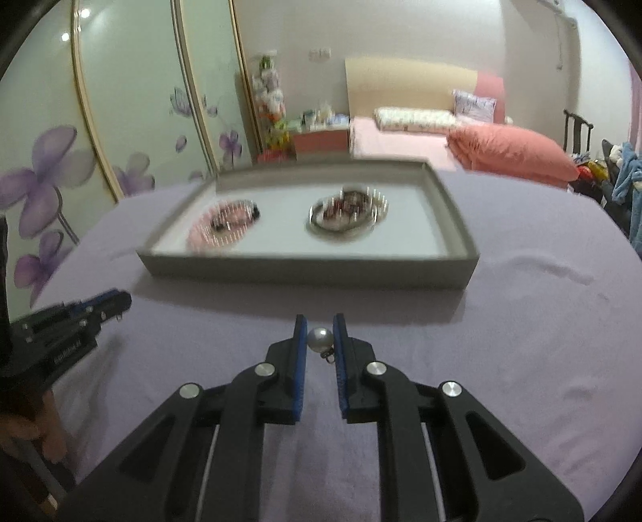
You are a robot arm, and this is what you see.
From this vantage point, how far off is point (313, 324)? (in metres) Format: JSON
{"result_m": 0.173}
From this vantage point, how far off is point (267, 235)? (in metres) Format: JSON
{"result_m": 0.259}
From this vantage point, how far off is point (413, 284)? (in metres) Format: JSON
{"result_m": 0.180}
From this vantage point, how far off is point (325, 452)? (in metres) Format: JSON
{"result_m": 0.107}
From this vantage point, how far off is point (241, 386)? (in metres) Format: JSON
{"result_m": 0.065}
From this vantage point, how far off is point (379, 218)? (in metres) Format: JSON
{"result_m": 0.250}
